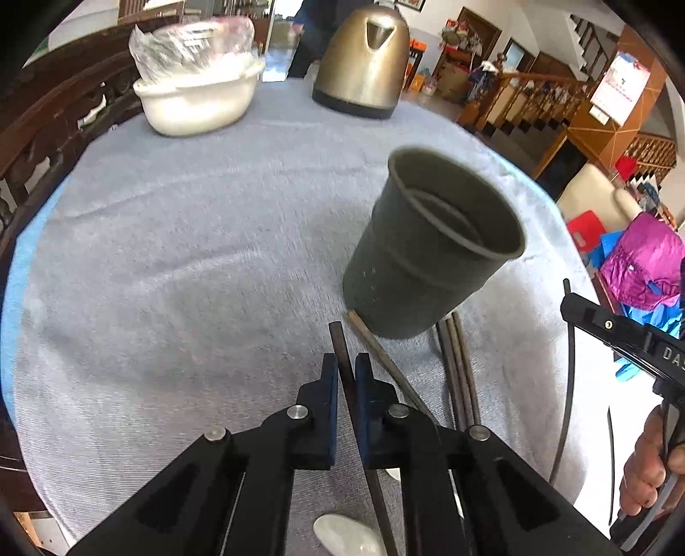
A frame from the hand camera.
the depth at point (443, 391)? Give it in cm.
~16.2 cm
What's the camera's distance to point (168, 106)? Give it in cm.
~19.2 cm
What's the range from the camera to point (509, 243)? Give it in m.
~0.120 m
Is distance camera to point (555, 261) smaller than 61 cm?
yes
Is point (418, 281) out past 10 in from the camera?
no
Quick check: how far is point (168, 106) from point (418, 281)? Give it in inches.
~12.6 in
